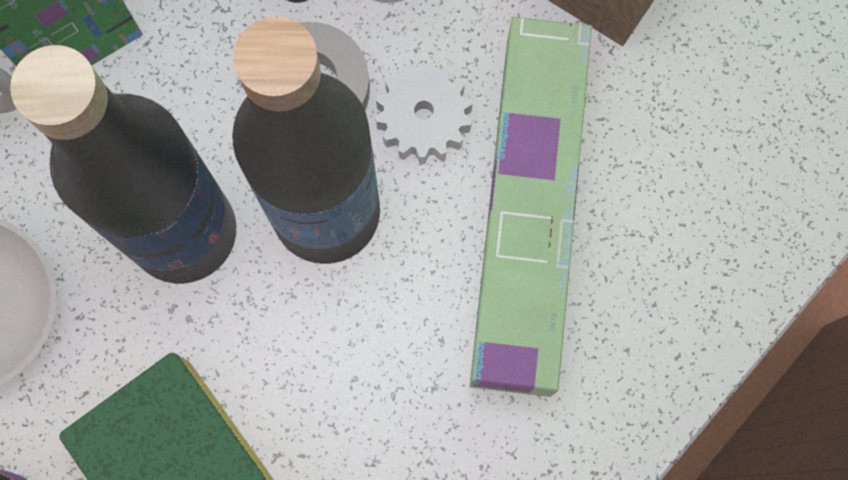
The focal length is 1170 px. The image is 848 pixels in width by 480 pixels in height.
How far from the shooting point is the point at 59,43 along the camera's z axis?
620 millimetres

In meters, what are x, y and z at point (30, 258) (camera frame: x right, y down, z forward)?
(-0.210, 0.010, 0.625)

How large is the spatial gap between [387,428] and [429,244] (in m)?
0.10

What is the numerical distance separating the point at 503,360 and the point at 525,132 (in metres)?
0.12

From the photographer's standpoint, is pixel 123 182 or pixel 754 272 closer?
pixel 123 182

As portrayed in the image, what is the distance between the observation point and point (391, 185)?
2.126 feet

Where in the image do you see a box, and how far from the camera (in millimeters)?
(532, 209), 606 millimeters

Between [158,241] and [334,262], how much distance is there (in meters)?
0.12

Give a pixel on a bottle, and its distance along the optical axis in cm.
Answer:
(304, 145), 47.1 cm

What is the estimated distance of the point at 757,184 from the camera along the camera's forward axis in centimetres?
64.9

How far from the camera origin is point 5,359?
61.9 centimetres

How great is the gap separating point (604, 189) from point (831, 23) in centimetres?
16.5

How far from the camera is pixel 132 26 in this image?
650 mm

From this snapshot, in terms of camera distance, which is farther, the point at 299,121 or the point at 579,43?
the point at 579,43

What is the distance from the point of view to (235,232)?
63.9 centimetres

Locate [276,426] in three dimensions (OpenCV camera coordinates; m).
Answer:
(-0.078, 0.099, 0.619)

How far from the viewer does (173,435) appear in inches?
22.89

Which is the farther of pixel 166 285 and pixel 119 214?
pixel 166 285

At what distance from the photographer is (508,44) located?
0.63 m
